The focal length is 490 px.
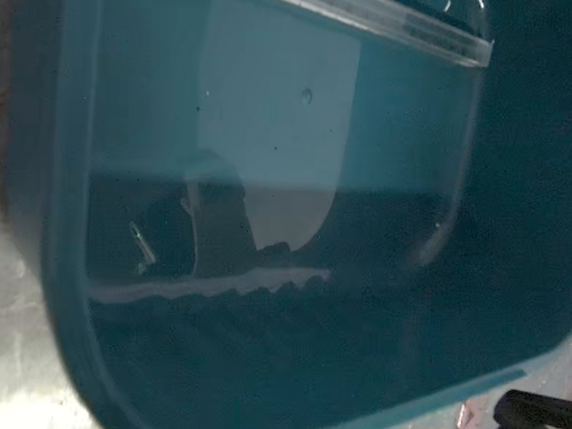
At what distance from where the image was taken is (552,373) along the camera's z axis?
1.511ft

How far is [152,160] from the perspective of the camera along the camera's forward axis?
148 mm

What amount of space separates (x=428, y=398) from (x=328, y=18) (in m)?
0.125

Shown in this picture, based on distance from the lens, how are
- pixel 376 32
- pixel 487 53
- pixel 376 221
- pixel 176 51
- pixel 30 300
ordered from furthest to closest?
1. pixel 487 53
2. pixel 376 221
3. pixel 376 32
4. pixel 176 51
5. pixel 30 300

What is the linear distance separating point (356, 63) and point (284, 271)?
0.082 metres

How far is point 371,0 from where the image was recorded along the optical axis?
0.207 meters

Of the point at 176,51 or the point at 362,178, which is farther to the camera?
the point at 362,178

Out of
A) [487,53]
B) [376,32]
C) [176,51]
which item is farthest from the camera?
[487,53]

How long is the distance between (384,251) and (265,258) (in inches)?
2.76

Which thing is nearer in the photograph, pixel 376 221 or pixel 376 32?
pixel 376 32

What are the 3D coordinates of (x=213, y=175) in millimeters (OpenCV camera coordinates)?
(-25, -12, 166)

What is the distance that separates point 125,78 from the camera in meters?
0.136

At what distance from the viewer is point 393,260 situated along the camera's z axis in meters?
0.246

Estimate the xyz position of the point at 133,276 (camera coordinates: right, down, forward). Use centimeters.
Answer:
(-4.8, 1.9, 14.9)

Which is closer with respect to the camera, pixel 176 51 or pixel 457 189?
pixel 176 51

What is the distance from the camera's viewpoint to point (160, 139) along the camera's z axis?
14.9 cm

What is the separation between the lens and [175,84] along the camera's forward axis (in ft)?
0.490

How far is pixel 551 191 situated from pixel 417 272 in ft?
0.194

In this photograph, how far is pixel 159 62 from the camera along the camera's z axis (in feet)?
0.471

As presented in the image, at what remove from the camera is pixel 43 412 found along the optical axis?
0.135 m

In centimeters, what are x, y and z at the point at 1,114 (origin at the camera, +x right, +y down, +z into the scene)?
(-7.2, -2.4, 11.1)

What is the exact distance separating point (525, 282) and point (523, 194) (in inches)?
1.39

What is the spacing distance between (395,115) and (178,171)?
0.112m
